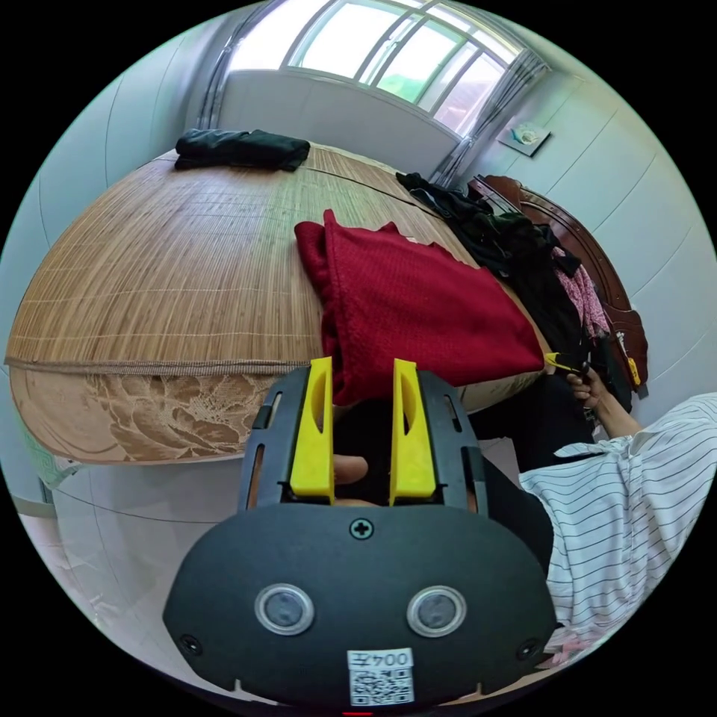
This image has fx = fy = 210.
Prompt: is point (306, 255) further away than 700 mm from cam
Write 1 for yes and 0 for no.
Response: 0

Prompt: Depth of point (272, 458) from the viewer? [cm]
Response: 6.8 cm.

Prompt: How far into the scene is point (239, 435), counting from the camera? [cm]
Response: 26.7 cm.

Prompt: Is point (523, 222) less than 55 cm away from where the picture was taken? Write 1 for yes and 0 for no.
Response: 0

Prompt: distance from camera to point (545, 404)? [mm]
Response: 597 mm.

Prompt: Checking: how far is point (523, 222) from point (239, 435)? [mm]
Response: 1401 mm.

